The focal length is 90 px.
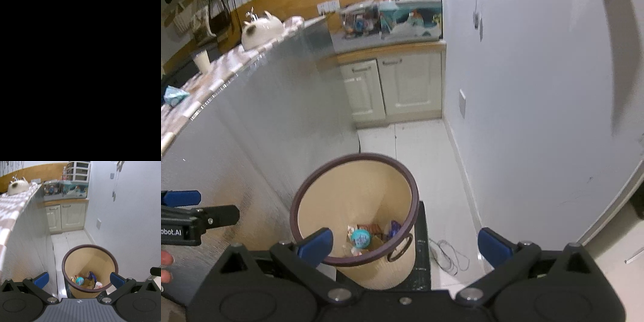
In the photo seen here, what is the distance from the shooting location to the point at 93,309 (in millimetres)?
47

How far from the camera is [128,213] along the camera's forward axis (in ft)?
1.862

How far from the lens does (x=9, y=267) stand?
94mm

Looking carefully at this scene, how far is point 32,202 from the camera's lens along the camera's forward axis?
0.331 meters

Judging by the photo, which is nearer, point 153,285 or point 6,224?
point 153,285

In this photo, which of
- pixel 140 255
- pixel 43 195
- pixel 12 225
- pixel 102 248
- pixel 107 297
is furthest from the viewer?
pixel 43 195

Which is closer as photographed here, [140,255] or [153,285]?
[153,285]

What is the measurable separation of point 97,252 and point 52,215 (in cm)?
88.6

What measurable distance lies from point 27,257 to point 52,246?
848mm

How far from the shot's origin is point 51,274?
1.943ft

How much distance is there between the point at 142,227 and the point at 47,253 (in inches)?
25.58

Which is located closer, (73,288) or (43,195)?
(73,288)

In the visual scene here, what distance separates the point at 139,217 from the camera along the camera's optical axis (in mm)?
480

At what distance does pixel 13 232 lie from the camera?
0.438ft

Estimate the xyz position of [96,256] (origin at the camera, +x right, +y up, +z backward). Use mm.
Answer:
(89, -80, -500)

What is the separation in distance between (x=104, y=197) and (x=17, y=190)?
74.6 cm

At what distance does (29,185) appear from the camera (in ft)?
1.856

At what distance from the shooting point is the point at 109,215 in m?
0.792

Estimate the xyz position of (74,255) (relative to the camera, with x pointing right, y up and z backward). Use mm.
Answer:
(-33, -68, -460)

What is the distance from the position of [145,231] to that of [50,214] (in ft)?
3.440

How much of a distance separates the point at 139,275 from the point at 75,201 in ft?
3.496

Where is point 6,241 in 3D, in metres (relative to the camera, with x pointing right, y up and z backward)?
(-0.108, 0.004, -0.102)

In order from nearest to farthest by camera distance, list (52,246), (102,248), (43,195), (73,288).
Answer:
(73,288), (102,248), (43,195), (52,246)
